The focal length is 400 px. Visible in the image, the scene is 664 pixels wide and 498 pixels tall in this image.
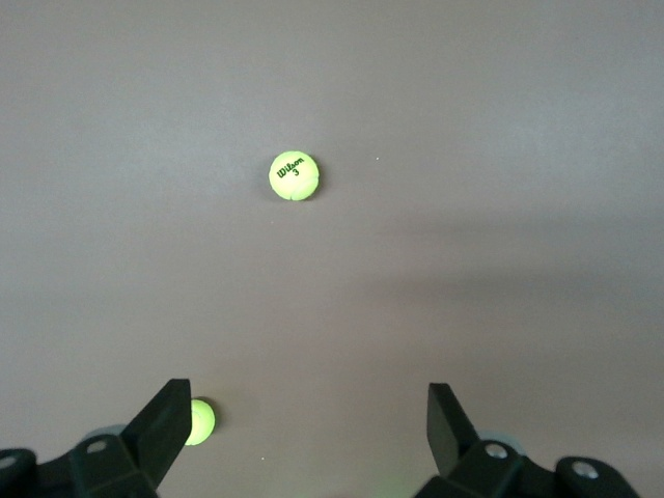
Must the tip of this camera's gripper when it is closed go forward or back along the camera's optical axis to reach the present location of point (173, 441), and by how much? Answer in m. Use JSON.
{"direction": "back", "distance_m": 0.026}

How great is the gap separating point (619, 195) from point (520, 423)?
0.392 meters

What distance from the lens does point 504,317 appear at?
62.8 cm

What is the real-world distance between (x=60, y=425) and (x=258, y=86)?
0.645m

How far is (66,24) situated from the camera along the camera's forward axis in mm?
564

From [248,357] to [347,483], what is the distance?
0.920ft

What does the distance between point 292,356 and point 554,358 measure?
42.0 cm

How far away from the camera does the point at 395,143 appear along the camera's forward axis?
58.6cm

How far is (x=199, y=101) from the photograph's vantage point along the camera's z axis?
580mm

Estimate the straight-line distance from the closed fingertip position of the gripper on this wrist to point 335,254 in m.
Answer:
0.455

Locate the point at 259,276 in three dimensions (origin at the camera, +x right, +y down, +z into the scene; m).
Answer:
(-0.117, 0.036, 0.623)

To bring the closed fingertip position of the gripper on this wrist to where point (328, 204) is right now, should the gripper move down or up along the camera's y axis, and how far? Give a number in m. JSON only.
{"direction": "up", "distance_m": 0.135}

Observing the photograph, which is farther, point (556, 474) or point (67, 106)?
point (67, 106)

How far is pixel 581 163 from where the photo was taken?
587 mm

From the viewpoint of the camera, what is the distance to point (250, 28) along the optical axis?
56.2 centimetres

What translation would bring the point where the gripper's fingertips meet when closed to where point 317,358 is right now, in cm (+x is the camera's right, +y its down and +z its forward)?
(-1.7, 10.6, 48.0)

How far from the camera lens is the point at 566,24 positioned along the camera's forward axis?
21.85 inches

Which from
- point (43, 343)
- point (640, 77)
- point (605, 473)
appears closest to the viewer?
point (605, 473)

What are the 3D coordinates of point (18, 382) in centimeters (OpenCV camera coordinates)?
(-52.4, 21.3, 65.9)

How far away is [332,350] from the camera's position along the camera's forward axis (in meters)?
0.642

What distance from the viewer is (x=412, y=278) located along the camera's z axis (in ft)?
2.033

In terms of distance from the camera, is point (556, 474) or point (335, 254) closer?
point (556, 474)

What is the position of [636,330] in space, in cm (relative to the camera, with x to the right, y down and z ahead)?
(47.6, 12.2, 63.0)

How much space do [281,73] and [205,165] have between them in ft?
0.568

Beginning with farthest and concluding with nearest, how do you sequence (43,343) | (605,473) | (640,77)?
(43,343), (640,77), (605,473)

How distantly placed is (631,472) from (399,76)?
748 mm
